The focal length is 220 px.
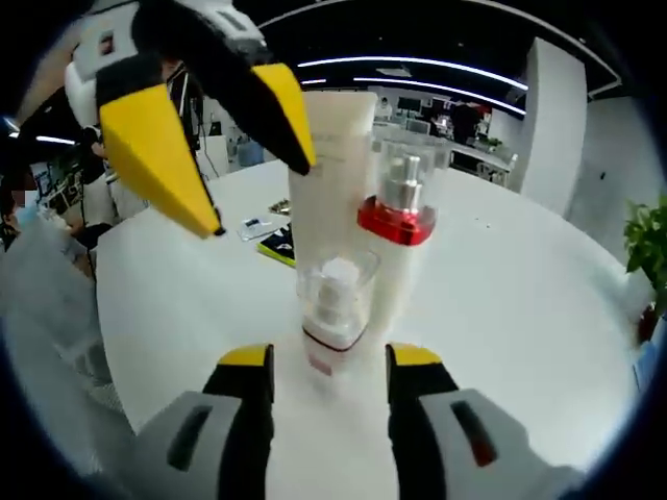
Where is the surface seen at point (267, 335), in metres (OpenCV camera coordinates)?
(-0.059, 0.080, 0.182)

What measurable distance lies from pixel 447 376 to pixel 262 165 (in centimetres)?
76.4

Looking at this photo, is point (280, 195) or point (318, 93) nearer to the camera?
point (318, 93)

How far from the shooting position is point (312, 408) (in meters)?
0.13

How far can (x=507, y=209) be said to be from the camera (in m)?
0.49

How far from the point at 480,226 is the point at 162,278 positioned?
1.865ft

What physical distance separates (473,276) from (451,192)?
14.95 inches

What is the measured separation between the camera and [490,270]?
264 millimetres

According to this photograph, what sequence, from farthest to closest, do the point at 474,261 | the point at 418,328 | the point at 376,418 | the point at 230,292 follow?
1. the point at 474,261
2. the point at 230,292
3. the point at 418,328
4. the point at 376,418

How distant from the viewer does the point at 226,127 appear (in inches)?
136.92

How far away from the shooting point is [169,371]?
133mm

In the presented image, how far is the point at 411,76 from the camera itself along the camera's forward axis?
4059 mm

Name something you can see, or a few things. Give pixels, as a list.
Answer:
- clear pump bottle [401, 198]

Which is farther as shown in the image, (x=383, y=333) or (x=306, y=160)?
(x=383, y=333)

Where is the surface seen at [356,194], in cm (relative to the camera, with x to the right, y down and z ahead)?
(1.4, -3.0, 11.9)

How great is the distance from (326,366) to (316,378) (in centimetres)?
5.8

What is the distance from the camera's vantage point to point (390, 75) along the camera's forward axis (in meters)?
4.18

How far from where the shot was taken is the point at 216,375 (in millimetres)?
65
